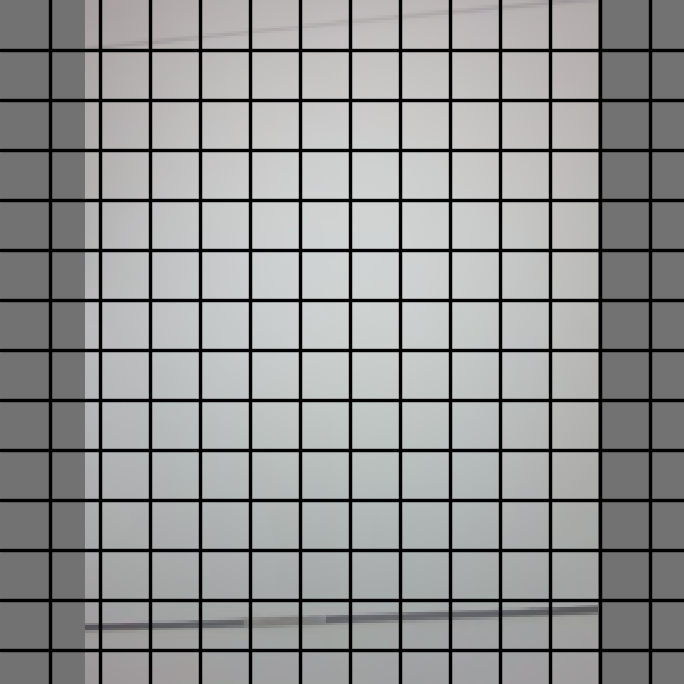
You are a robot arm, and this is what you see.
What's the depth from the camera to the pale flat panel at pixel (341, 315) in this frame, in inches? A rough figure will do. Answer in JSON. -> {"result_in": 18}
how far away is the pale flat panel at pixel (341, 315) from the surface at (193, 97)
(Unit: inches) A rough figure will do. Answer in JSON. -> {"result_in": 8}
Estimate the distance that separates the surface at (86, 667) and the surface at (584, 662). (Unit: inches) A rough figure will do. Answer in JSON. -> {"result_in": 11}
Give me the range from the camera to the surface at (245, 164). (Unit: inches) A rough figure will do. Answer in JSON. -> {"result_in": 19}
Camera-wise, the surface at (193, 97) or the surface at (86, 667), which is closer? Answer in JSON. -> {"result": "surface at (86, 667)"}
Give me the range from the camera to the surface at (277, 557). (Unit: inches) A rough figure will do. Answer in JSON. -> {"result_in": 16}
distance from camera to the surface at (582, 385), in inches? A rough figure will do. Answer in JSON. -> {"result_in": 17}
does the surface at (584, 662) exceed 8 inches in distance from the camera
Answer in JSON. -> {"result": true}
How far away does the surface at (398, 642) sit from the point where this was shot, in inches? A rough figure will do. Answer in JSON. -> {"result_in": 15}
